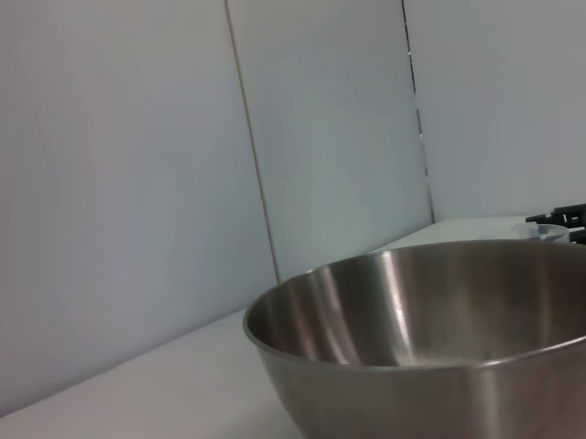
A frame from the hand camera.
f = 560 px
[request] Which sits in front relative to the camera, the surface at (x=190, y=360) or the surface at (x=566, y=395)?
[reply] surface at (x=566, y=395)
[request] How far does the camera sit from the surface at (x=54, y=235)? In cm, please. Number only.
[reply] 52.8
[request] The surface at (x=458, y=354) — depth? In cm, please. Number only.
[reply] 38.5
